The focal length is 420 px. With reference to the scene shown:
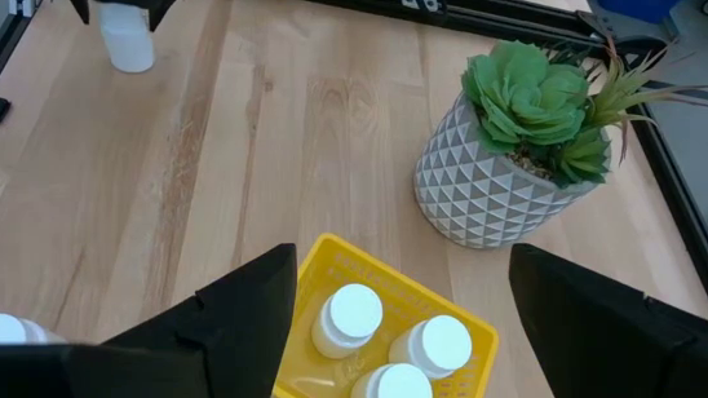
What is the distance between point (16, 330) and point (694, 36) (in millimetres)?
3389

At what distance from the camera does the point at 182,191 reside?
0.36m

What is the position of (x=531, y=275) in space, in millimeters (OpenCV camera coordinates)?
(40, 17, 93)

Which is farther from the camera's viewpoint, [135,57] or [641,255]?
[641,255]

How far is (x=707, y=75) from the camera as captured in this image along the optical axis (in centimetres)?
230.6

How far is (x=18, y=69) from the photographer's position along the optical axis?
38.2cm

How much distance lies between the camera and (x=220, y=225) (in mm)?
356

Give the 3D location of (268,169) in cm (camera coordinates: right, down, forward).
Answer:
(-8.1, -2.7, 39.3)

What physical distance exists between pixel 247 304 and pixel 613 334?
0.201ft

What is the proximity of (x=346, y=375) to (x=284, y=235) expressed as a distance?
0.12 m

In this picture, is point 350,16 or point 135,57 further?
point 350,16

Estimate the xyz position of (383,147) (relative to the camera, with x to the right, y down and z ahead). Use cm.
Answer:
(3.0, -5.4, 43.6)

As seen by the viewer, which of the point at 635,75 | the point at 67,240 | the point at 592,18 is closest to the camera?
the point at 635,75

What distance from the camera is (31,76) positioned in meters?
0.38

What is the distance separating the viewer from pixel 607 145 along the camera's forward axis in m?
0.31

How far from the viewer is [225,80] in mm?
431

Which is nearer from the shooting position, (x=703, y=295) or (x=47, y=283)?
(x=47, y=283)

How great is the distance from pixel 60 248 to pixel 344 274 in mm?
218

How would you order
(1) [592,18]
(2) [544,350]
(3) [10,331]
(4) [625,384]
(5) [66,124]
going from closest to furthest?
1. (4) [625,384]
2. (2) [544,350]
3. (3) [10,331]
4. (5) [66,124]
5. (1) [592,18]

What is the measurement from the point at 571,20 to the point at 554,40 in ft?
0.20

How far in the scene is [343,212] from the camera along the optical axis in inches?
15.32

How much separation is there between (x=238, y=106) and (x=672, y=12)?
3.23m

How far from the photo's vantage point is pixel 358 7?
0.53 meters
